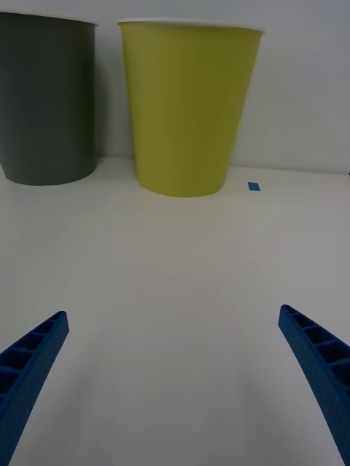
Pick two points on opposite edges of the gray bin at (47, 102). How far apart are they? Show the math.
Physical size ≈ 22.8 cm
Opposite edges: (48, 17), (48, 185)
Size in the image = 185 − 17 = 168 px
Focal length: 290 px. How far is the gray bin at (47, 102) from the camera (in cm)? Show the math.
Depth = focal length × physical size ÷ size in the image = 290 × 22.8 ÷ 168 = 39.4 cm
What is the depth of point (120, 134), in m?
0.584
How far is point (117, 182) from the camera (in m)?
0.496
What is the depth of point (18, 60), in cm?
36.5
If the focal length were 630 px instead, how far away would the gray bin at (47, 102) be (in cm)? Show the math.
Depth = focal length × physical size ÷ size in the image = 630 × 22.8 ÷ 168 = 85.5 cm
